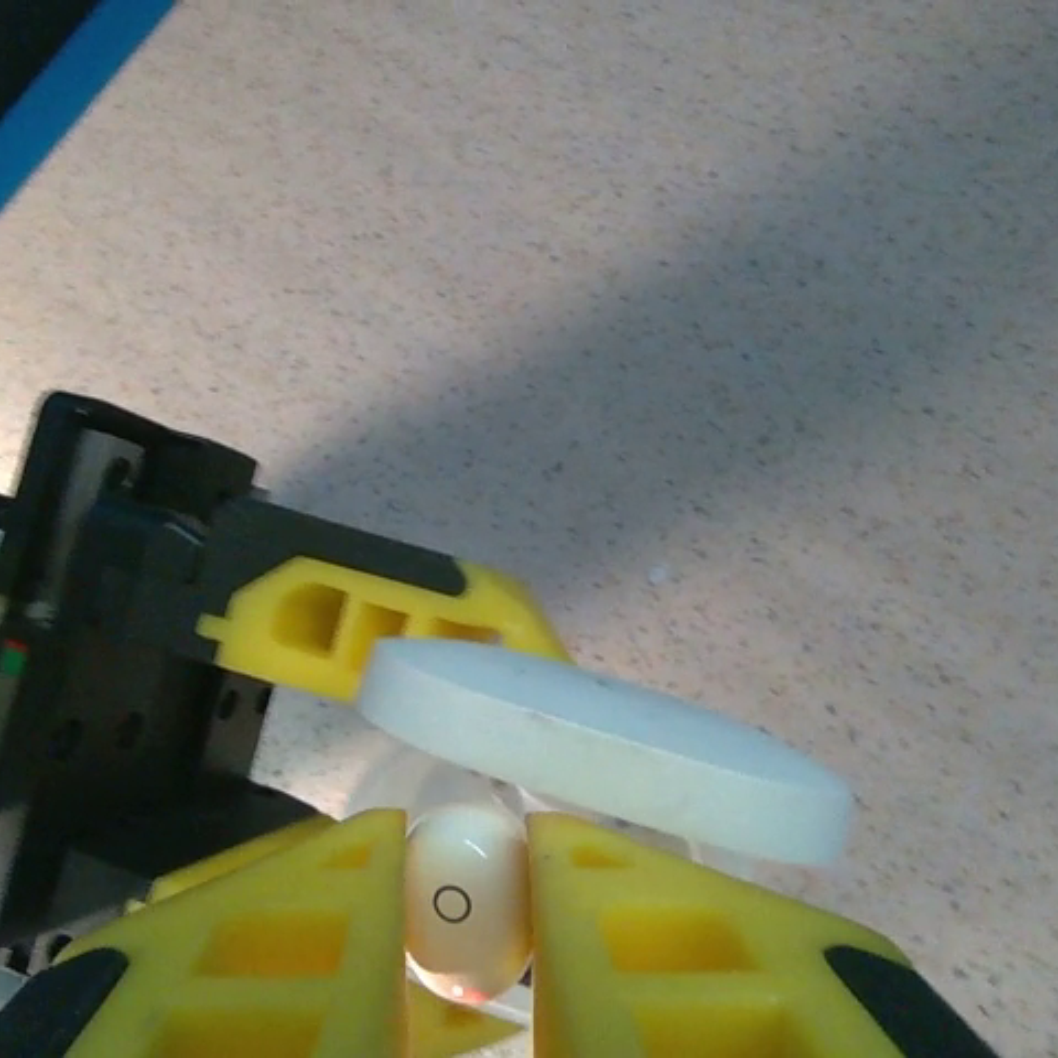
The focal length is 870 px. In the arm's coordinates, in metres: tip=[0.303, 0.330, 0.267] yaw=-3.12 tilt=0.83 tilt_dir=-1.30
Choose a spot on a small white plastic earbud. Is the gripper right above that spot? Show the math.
Small white plastic earbud: pixel (466, 913)
Where the gripper would land: (470, 858)
Error right in the picture ≈ 0.001 m
Error up in the picture ≈ -0.005 m
Picture right, in the arm's axes = (cos(yaw), sin(yaw)) = (cos(-3.12), sin(-3.12)) = (-1.000, -0.022)
Picture up, in the arm's axes = (-sin(yaw), cos(yaw)) = (0.022, -1.000)
Move = error right × picture right + error up × picture up = 0.001 × (-1.000, -0.022) + (-0.005) × (0.022, -1.000) = (-0.001, 0.005) m
New position = tip + move = (0.303, 0.330) + (-0.001, 0.005) = (0.302, 0.335) m
Length of the move = √((-0.001)² + 0.005²) = 0.005 m
Lined up (within 0.02 m)? 0.005 < 0.02, so yes
